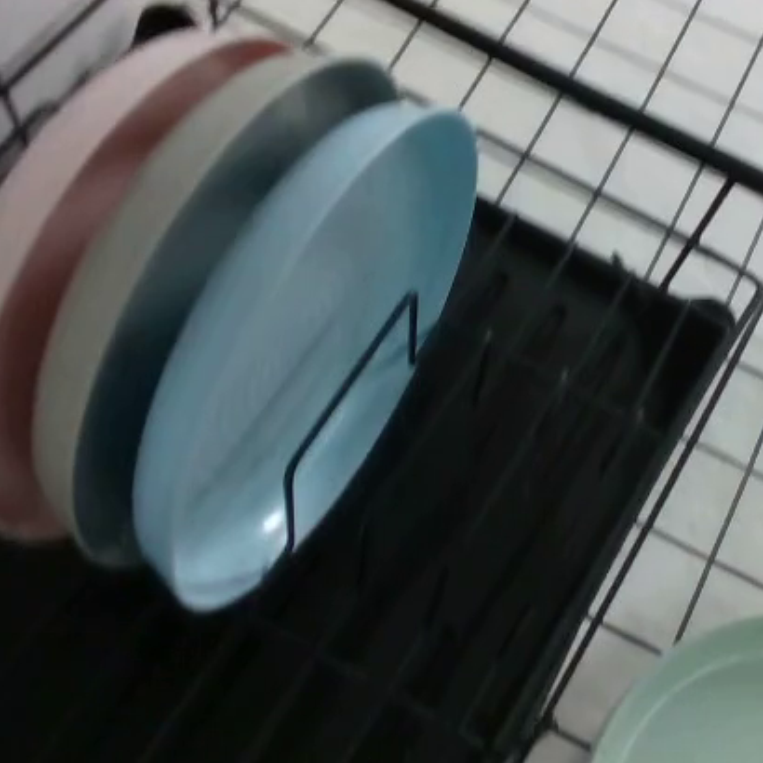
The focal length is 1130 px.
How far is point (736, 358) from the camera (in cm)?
50.7
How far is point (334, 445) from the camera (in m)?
0.43
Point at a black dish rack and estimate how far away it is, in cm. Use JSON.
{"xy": [343, 711], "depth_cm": 42.4}
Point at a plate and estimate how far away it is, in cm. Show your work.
Location: (136, 283)
Edges: (55, 509), (306, 57)
Span in pixels = √((306 − 55)² + (509 − 57)²) = 517 px
Real span ≈ 13.9 cm
Distance from the camera = focal length × real span / span in pixels = 1130 × 13.9 / 517 = 30.4 cm
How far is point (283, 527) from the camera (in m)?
0.42
